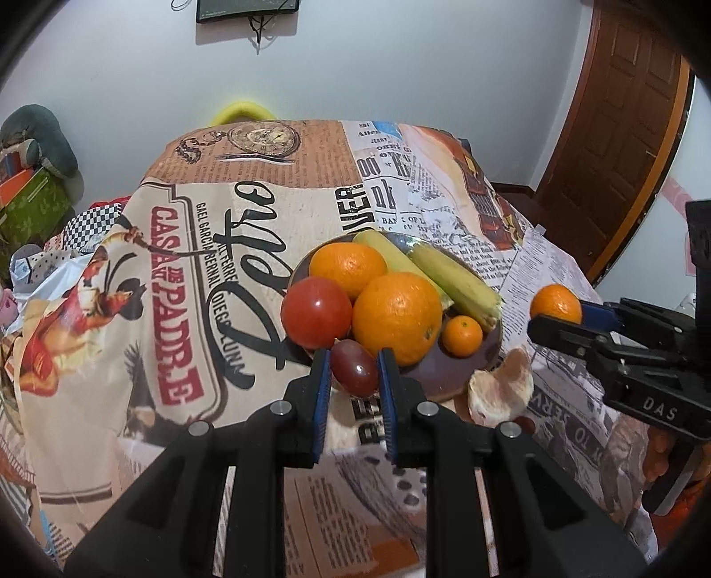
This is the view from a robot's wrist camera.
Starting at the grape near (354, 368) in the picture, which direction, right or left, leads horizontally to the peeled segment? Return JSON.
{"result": "right"}
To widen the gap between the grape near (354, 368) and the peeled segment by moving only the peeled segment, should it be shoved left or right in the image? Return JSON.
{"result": "right"}
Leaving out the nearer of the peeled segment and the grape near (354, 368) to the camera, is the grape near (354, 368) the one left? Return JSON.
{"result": "no"}
